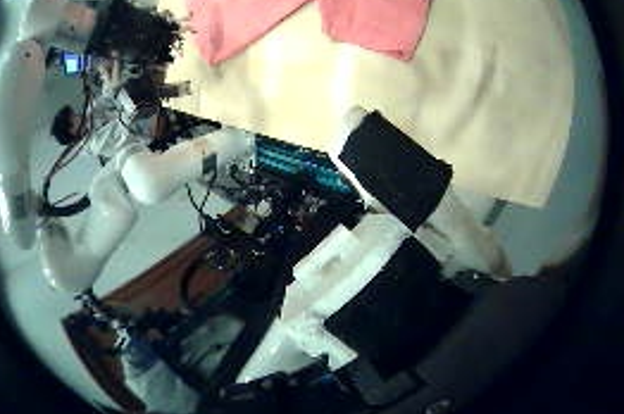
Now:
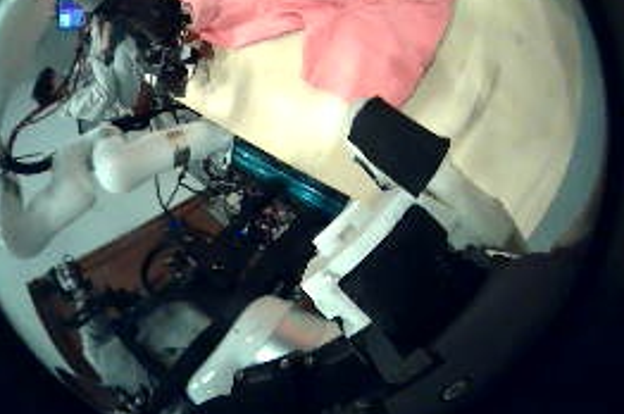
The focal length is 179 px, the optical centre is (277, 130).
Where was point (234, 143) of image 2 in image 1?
[257, 145]
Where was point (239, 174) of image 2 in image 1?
[266, 176]
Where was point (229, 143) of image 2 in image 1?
[252, 146]
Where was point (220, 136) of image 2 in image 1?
[242, 139]
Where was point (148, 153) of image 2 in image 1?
[177, 162]
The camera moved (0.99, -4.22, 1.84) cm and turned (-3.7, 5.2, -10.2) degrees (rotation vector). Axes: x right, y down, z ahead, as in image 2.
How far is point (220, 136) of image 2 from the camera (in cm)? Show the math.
Same point in image 1: (242, 139)
Lens distortion: small
With the camera's turn undone = (242, 139) rotated by (3.7, -5.2, 10.2) degrees = (225, 120)
Parallax in y = 120 - 136 = -16 px
Pixels from centre = 120 - 130 = -10 px
Depth = (focal length · move down - pixels from centre · move ahead) / parallax = (179 · (-4.22) - (-10) · 1.84) / (-16) = (-755.38 - (-18.4)) / (-16) = -736.98 / (-16) = 46.1 cm
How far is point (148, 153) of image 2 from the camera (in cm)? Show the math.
Same point in image 1: (177, 162)
Lens distortion: too large to triangulate
Depth ≈ 31.0 cm
